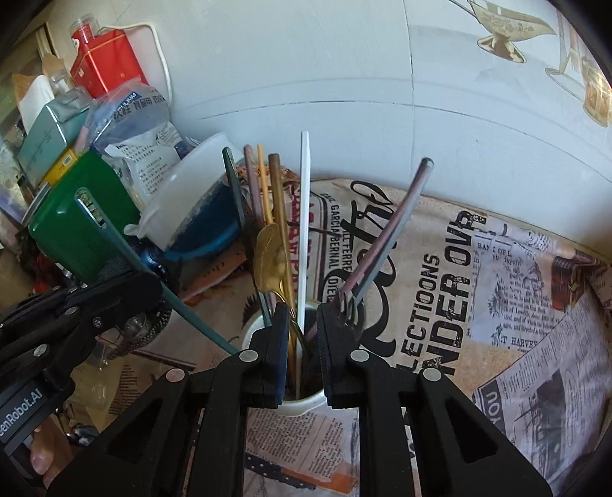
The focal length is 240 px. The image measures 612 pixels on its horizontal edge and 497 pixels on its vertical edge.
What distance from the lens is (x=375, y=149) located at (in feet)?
0.878

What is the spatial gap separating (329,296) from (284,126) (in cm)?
23.6

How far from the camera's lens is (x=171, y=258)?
311 mm

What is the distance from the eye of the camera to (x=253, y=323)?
0.185m

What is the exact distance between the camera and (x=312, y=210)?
36.9 centimetres

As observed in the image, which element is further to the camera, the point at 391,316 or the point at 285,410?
the point at 391,316

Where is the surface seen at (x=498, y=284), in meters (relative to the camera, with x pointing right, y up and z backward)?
(0.263, -0.042, -0.226)

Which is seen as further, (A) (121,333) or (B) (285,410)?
(A) (121,333)

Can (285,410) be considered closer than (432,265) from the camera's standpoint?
Yes

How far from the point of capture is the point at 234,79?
9.89 inches

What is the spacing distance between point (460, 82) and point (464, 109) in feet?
0.101

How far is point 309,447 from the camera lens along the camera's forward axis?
0.183m

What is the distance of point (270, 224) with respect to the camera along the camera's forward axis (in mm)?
152

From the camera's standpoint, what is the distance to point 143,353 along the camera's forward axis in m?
0.287

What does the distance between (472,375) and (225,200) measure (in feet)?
1.292

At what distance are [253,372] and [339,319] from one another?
48 millimetres

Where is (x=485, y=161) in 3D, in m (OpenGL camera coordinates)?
(0.219, 0.108, -0.197)

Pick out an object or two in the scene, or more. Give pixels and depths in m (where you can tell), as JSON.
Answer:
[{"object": "gold spoon", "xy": [272, 260]}, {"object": "white cup", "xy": [304, 403], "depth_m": 0.139}]
